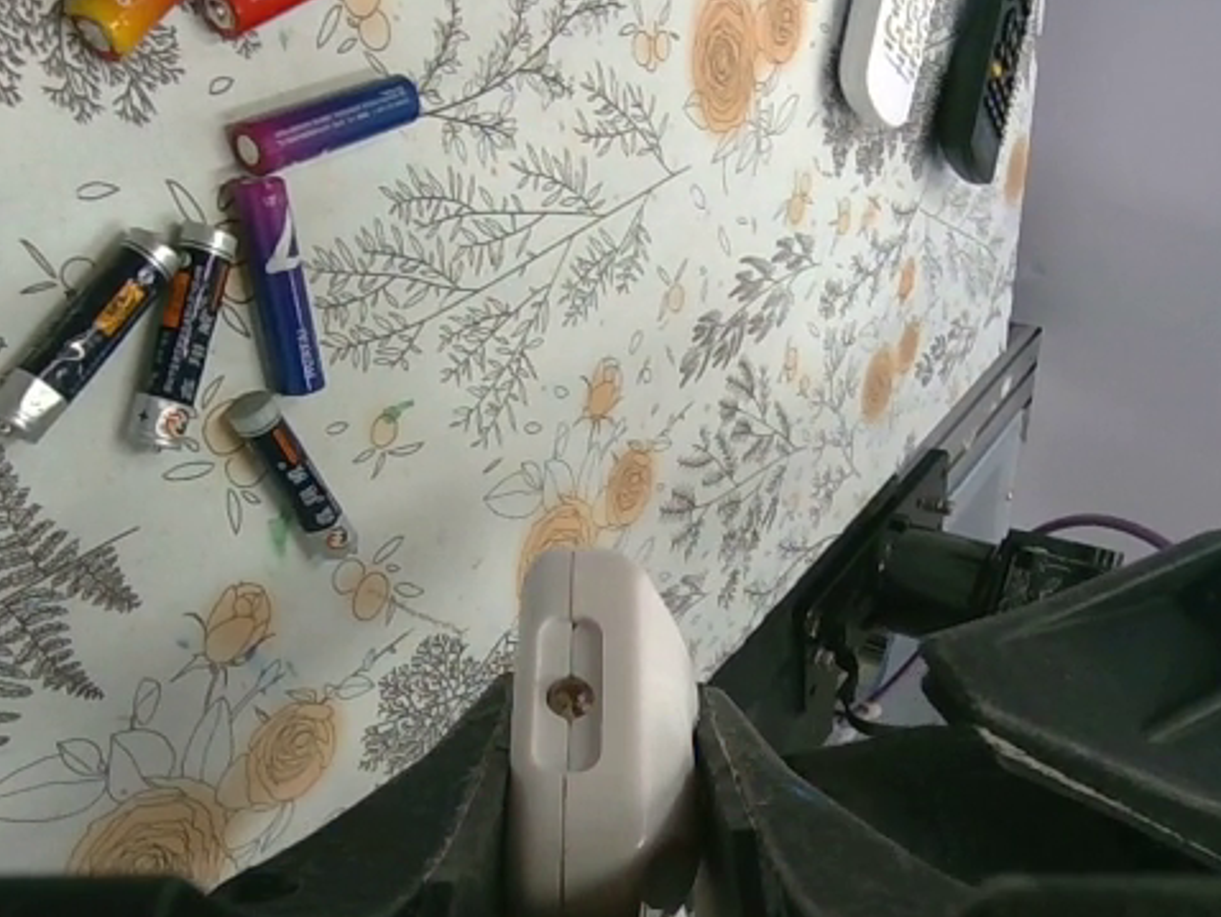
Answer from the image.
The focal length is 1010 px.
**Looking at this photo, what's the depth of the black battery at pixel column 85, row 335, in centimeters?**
17.0

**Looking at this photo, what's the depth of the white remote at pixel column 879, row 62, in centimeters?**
37.2

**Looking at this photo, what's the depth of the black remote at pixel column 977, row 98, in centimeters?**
46.3

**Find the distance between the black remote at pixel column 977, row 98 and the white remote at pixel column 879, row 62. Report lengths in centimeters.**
11.8

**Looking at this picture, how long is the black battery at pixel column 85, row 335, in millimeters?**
43

